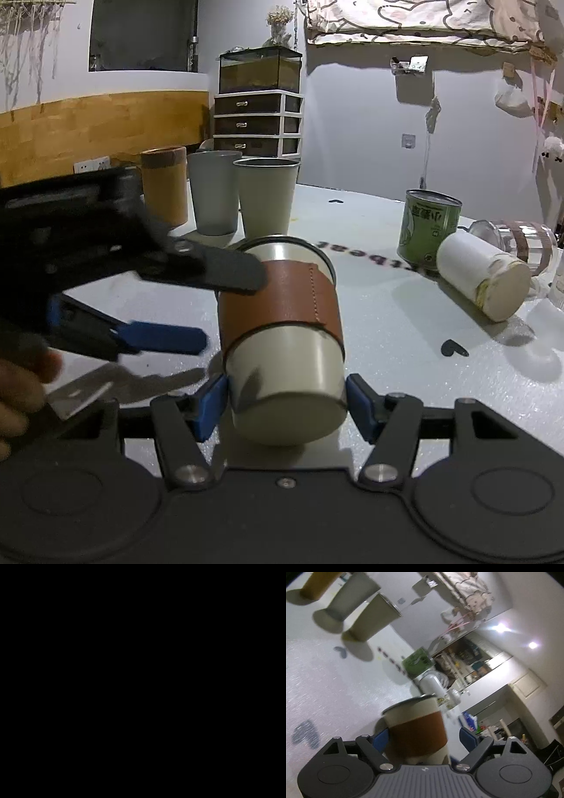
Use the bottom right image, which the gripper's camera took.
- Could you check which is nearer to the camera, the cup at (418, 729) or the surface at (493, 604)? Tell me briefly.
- The cup at (418, 729), by the look of it.
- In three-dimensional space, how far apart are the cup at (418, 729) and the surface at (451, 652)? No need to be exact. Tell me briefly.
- roughly 353 cm
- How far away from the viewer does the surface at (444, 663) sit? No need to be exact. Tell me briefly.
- Roughly 136 cm.
